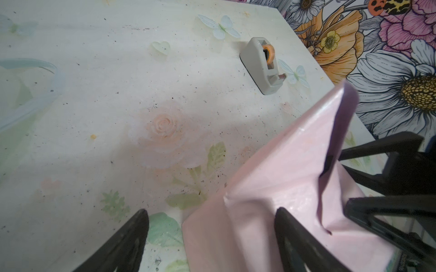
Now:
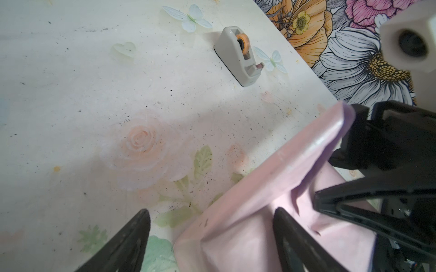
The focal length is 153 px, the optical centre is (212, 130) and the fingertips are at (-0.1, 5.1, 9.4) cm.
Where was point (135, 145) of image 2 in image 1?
[158, 129]
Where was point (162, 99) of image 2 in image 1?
[187, 94]
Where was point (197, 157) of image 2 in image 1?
[212, 151]
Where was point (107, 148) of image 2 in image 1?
[135, 128]
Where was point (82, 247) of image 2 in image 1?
[103, 207]
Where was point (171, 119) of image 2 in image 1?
[193, 113]
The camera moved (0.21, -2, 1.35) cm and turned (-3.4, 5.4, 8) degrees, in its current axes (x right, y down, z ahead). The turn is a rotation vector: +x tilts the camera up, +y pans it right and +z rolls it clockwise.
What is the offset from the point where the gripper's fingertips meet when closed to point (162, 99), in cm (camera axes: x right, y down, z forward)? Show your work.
Match in image 1: (187, 94)
Lens distortion: small, but non-square pixels can throw off triangulation
Depth ≈ 25.0 cm
Right of the camera ≈ -8.2 cm
Down from the camera ≈ -4.8 cm
Offset = (right, down, depth) - fingertips = (-8.2, -4.8, 25.0) - (-0.1, 5.1, 9.4) = (-8.1, -9.9, 15.6) cm
Would closing now pinch that exact spot? no
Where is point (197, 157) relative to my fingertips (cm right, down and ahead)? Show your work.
Match in image 1: (212, 151)
Lens distortion: small
With the camera's turn undone = (212, 151) rotated by (3.4, -5.4, -8) degrees = (200, 143)
Disparity in y = 143 - 157 = -14 px
Pixels from centre = 143 - 130 = 13 px
Depth = (focal length · move down - pixels from centre · move ahead) / disparity = (153 · (-2) - 13 · 1.35) / (-14) = (-306 - 17.55) / (-14) = -323.55 / (-14) = 23.1 cm
Right of the camera ≈ -2.3 cm
Down from the camera ≈ 3.7 cm
Offset = (right, down, depth) - fingertips = (-2.3, 3.7, 23.1) - (-0.1, 5.1, 9.4) = (-2.2, -1.4, 13.7) cm
Would closing now pinch that exact spot? no
